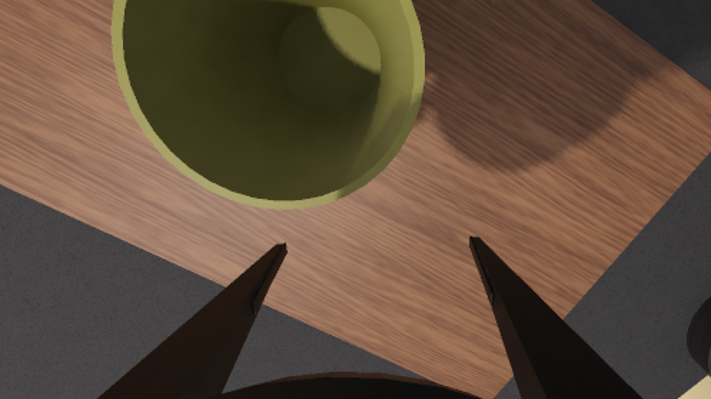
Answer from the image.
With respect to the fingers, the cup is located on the left.
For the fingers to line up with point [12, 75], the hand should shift 204 mm to the left.
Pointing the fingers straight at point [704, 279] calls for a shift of 226 mm to the right and 79 mm down.
